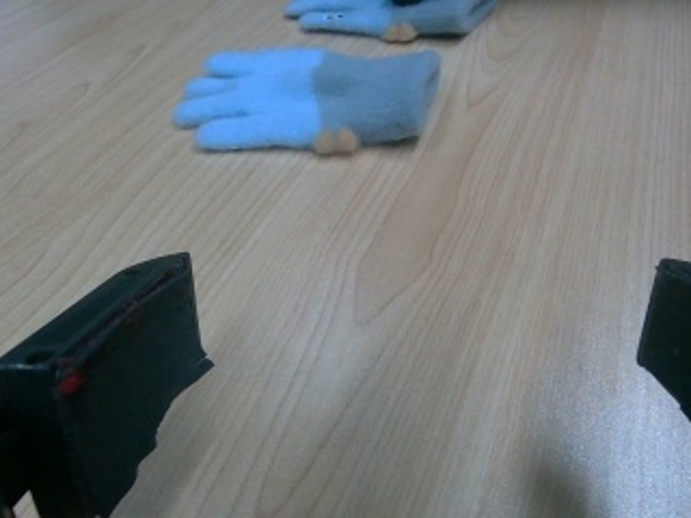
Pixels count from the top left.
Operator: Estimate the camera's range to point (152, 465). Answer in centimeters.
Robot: 12.6
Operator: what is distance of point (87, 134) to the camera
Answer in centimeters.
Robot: 24.5
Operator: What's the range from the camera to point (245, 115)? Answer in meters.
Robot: 0.224
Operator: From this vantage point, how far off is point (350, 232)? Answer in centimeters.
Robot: 17.3
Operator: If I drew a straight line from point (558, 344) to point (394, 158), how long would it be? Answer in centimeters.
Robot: 10.4
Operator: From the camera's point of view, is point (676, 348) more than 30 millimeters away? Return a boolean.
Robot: true
